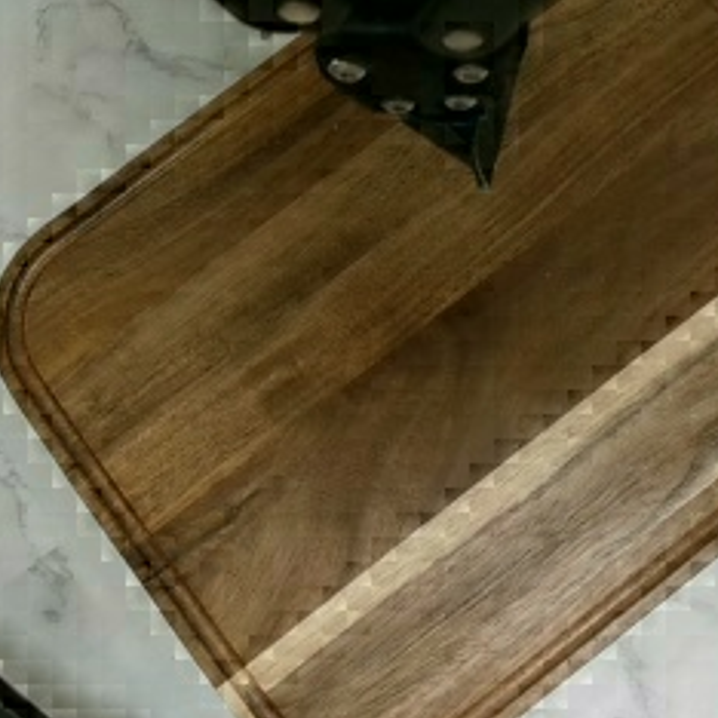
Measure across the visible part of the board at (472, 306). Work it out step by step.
Actual span ≈ 31.7 cm
Edge pixels: (281, 52), (681, 585)
Apparent span = √((681 − 281)² + (585 − 52)²) = 666 px
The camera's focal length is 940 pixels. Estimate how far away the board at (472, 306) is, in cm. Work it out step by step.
Distance = focal length × actual span ÷ apparent span = 940 × 31.7 ÷ 666 = 44.7 cm
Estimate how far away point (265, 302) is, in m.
0.446
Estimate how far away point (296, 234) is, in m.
0.452
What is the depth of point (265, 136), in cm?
46.2
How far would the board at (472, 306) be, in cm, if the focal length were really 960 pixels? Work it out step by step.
Distance = focal length × actual span ÷ apparent span = 960 × 31.7 ÷ 666 = 45.7 cm
